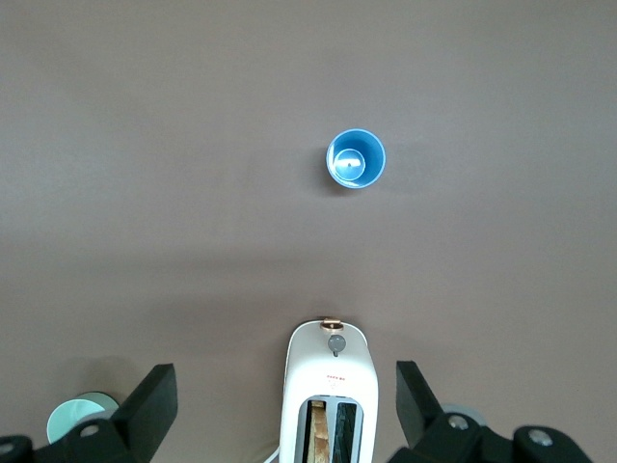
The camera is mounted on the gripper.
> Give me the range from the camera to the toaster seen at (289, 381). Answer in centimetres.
51.6
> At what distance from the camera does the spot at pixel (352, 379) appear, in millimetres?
478
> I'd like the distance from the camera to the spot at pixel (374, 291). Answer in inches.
25.7
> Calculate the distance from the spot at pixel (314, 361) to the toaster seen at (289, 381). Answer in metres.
0.053
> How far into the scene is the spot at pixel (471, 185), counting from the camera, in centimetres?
63.3
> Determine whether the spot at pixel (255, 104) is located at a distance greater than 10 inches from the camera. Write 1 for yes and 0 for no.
1
